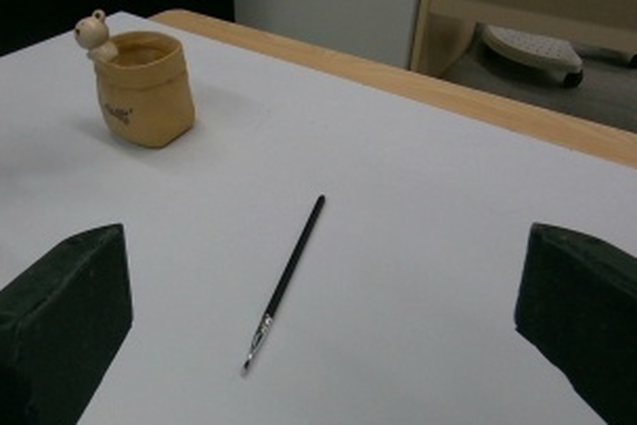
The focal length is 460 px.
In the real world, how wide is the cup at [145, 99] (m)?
About 0.076 m.
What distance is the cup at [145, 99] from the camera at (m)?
About 0.368 m.
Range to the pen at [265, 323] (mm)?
About 263 mm.
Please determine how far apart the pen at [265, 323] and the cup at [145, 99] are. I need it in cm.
About 21.4 cm.
